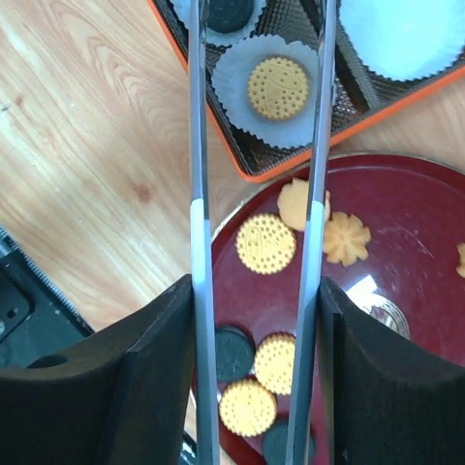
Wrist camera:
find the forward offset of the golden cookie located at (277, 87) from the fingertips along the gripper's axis Approx. 0.210 m.
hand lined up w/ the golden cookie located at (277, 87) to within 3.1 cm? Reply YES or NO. NO.
